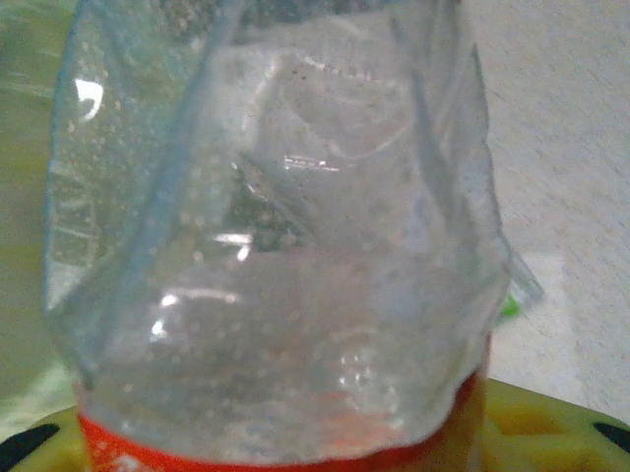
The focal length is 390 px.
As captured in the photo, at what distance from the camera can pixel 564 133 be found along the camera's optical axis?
390 millimetres

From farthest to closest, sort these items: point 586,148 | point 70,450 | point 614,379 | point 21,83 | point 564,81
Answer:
point 564,81
point 586,148
point 614,379
point 21,83
point 70,450

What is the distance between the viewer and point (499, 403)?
0.07 meters

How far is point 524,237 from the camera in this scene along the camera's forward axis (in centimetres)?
37.3

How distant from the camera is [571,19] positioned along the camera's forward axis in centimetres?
42.2

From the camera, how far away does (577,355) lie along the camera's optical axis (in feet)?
1.09

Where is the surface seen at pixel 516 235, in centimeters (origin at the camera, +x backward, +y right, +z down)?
(-37.5, 19.6, -0.4)

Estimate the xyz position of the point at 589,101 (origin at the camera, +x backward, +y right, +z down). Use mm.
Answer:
(-391, 280, -142)

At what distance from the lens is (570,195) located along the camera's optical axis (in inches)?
14.62

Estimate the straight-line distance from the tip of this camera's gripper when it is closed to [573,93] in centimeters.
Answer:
44.7

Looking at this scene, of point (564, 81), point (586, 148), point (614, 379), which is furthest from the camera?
point (564, 81)

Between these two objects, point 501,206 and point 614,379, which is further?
point 501,206

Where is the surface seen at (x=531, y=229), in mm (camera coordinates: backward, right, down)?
(-373, 209, -10)

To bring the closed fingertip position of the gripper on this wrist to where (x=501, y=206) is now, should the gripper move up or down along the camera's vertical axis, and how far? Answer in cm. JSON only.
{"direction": "up", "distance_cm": 6.9}

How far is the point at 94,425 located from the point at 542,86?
0.49m

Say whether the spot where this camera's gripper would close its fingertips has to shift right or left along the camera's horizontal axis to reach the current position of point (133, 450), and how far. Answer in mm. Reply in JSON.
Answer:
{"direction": "left", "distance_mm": 29}

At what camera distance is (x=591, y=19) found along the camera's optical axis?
41.6 cm

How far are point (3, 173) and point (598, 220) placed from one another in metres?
0.52

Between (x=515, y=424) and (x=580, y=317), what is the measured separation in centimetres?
34.2

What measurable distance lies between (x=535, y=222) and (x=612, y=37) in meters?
0.22

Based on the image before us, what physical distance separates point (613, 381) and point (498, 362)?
8.9 centimetres

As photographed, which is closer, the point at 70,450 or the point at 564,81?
the point at 70,450

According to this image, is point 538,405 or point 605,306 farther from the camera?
point 605,306

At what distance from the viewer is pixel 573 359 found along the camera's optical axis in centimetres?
33.3

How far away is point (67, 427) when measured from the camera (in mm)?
62

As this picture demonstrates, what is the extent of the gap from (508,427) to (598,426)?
0.52 inches

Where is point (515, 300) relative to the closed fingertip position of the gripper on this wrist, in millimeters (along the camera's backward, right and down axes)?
(-218, 160, 15)
